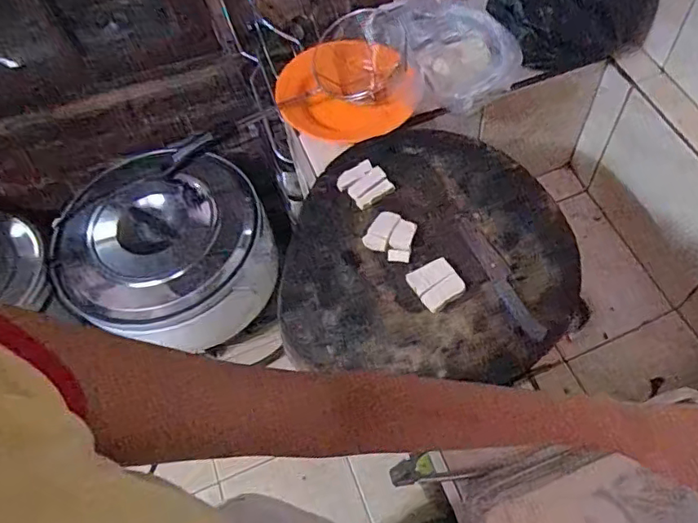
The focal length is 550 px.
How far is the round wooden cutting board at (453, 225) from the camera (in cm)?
67.4
